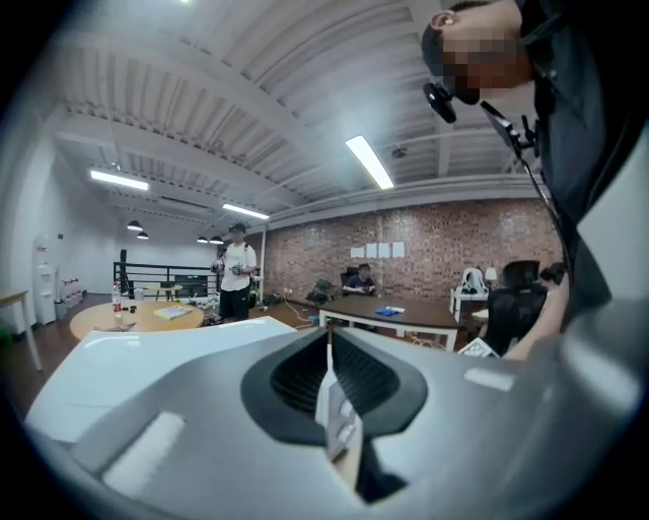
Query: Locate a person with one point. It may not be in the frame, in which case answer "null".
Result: (235, 275)
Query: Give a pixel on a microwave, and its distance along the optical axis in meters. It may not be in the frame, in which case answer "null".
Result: null
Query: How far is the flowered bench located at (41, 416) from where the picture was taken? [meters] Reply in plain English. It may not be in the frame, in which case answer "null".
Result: null
